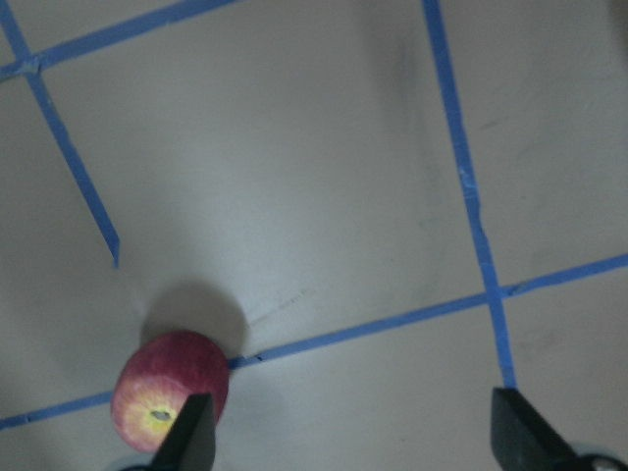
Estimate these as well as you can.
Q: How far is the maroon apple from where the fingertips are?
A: 6.9 inches.
